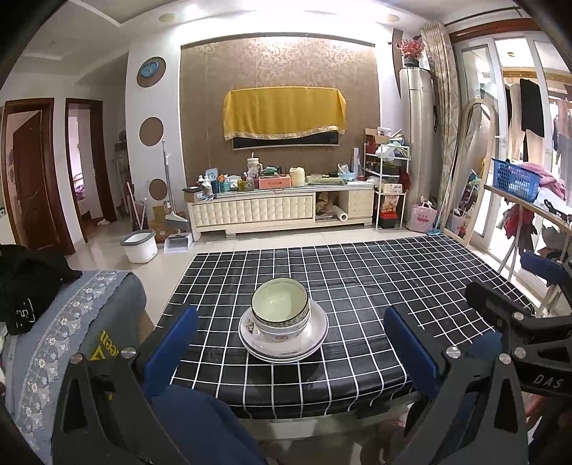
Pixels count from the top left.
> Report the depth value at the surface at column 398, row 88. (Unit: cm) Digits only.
180.1
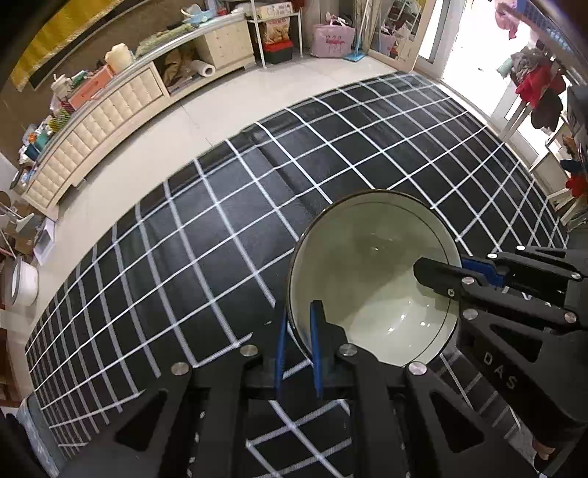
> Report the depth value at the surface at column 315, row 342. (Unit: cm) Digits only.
8.6
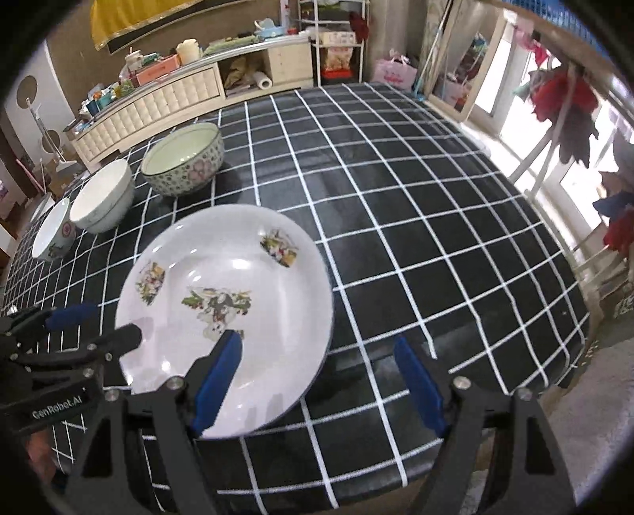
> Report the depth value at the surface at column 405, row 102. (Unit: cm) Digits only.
36.3
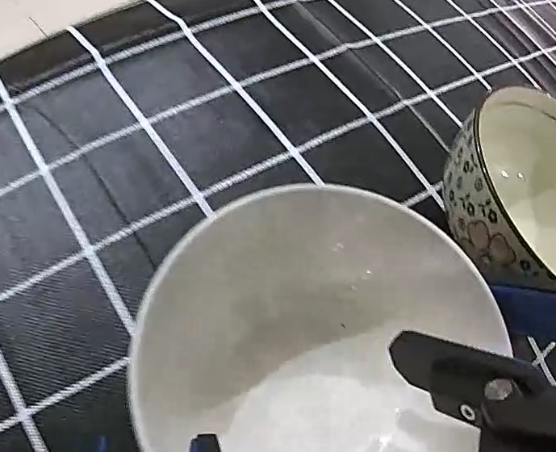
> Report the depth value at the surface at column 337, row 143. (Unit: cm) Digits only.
23.9
